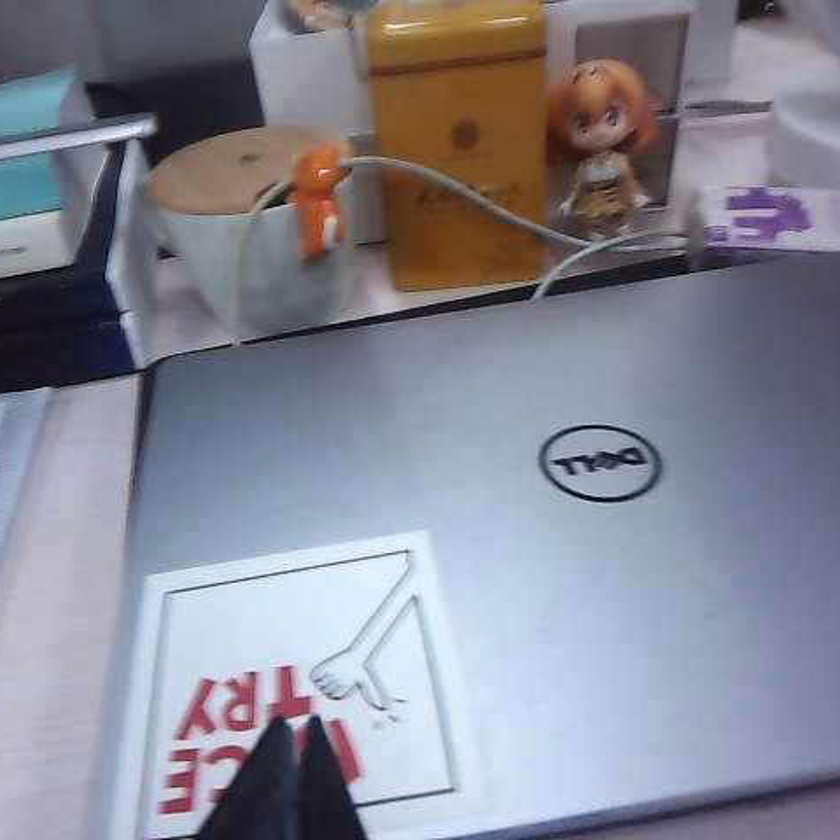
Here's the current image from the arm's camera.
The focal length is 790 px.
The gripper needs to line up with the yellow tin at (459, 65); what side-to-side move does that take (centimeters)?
4.0 centimeters right
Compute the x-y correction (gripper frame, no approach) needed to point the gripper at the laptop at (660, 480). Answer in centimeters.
9.9 centimeters right; 7.3 centimeters down
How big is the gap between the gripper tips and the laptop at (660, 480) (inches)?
7.7 inches
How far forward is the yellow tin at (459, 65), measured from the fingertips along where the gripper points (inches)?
13.3 inches
